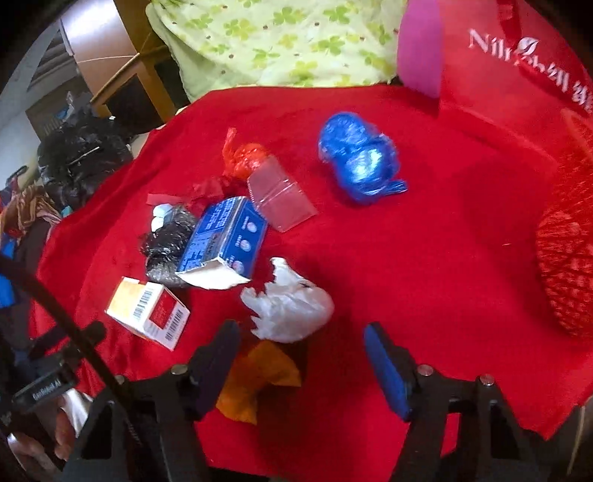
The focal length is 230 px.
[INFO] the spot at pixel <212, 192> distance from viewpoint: 25.6 cm
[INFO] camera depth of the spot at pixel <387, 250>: 19.4 cm
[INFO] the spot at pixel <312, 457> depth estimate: 10.6 cm
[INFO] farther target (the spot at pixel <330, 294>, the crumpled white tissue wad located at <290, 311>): the spot at pixel <330, 294>
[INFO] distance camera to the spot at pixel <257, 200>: 21.1 cm
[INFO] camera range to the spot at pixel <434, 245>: 18.3 cm
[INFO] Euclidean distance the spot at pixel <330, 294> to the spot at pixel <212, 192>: 17.8 cm
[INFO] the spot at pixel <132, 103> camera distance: 72.6 cm
